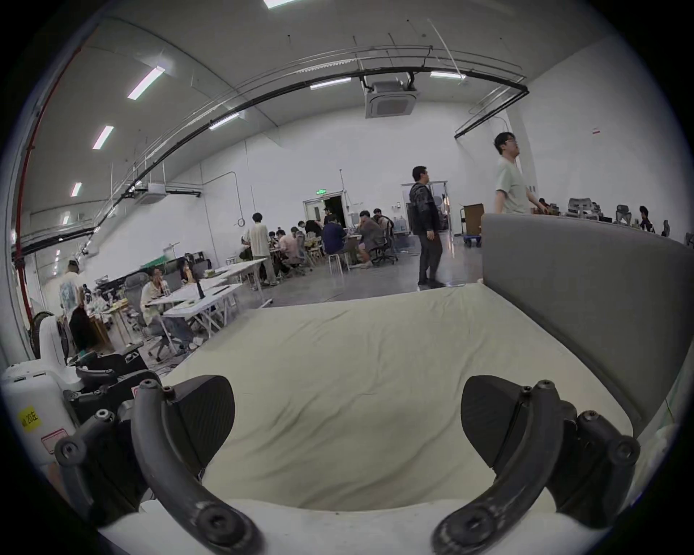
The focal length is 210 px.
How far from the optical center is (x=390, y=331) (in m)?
1.008

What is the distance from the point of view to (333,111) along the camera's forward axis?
599.1cm

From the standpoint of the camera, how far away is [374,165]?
256.24 inches

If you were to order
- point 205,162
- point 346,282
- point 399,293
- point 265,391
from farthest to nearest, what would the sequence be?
point 205,162
point 346,282
point 399,293
point 265,391

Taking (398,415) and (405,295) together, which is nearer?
(398,415)

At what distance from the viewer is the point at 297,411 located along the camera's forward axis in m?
0.599

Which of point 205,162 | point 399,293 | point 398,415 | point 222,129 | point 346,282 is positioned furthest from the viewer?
point 205,162

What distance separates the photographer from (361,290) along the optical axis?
10.836 feet

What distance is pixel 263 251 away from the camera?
4.003 metres

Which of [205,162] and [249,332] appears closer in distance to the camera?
[249,332]

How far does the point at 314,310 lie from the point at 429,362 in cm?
92.7

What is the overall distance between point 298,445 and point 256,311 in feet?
4.382

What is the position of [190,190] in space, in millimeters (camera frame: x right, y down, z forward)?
(-6994, -3913, 6886)

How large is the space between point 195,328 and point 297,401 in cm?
296.5

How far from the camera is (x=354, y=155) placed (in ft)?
21.194

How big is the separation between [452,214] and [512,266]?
684.7cm

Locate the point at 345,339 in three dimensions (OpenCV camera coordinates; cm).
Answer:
(-0.7, 31.4, 101.3)

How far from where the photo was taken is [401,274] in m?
3.787

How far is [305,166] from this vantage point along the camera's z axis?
263.98 inches

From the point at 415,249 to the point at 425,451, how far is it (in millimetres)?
5825

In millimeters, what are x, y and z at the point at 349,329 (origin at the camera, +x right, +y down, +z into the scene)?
(15, 284, 1102)

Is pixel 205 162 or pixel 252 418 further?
pixel 205 162

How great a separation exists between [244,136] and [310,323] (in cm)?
862.4
